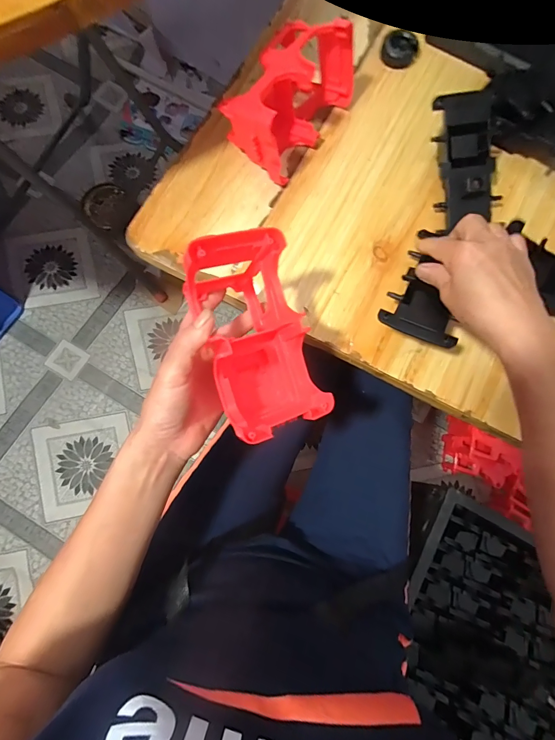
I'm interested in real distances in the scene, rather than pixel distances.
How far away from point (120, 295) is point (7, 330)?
0.291 meters

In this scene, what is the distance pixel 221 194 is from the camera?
41.7 cm

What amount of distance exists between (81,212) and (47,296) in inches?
9.41

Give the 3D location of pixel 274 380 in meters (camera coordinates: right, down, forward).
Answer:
(-0.002, 0.009, 0.328)

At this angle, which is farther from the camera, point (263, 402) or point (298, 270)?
point (298, 270)

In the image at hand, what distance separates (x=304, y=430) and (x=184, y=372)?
23.6 cm

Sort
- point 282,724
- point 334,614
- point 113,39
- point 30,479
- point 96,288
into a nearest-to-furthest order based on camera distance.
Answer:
point 282,724 → point 334,614 → point 30,479 → point 96,288 → point 113,39

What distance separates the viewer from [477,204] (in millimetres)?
390

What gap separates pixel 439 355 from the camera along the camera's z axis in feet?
1.234

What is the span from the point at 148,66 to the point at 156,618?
1.418 m

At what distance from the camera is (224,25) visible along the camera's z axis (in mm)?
1003

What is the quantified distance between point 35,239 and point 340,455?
3.471 ft

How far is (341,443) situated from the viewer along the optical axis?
463mm

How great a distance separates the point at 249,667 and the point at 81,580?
0.145 m

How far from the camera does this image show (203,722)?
0.178m

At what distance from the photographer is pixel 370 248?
15.80 inches

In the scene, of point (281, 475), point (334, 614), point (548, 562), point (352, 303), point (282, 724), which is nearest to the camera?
point (282, 724)

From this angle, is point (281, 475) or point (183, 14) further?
point (183, 14)

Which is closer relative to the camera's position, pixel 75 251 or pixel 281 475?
pixel 281 475

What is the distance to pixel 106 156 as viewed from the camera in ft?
3.446

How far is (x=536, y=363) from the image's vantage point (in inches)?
9.93

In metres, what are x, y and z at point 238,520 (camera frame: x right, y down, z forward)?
(-0.045, 0.172, 0.407)

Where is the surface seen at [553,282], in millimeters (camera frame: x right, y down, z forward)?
(276, -87, 356)
